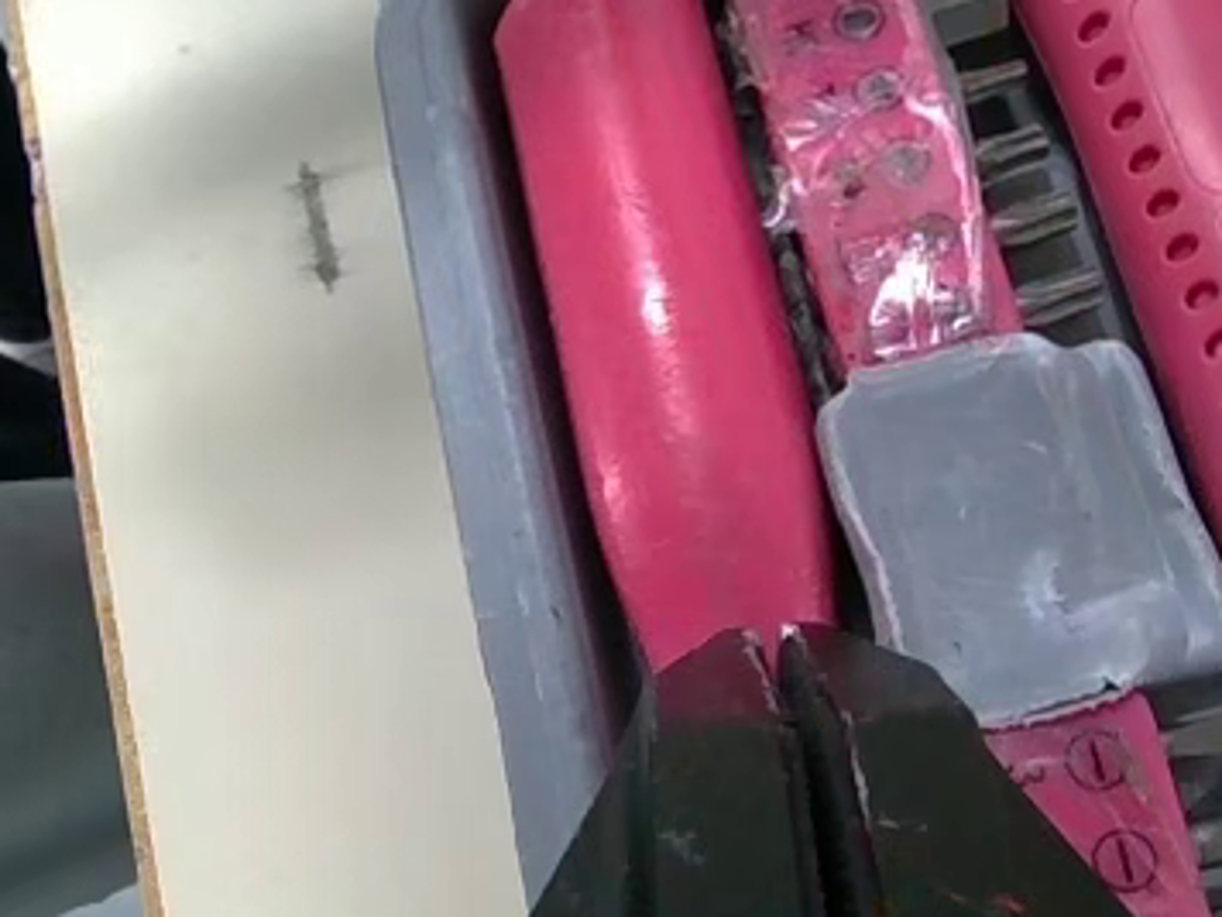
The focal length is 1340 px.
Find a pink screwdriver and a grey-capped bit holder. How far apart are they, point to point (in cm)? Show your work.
Pink screwdriver: pixel (653, 358), depth ≈ 11.3 cm
Grey-capped bit holder: pixel (1017, 513), depth ≈ 10.4 cm
Gap in the image plane ≈ 3.1 cm
Depth gap = 11.3 - 10.4 = 0.9 cm
Total distance = sqrt(gap in the image plane^2 + depth gap^2) = sqrt(3.1^2 + 0.9^2) = 3.2 cm
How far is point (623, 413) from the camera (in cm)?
11.3
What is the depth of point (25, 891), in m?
0.271
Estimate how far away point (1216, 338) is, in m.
0.108
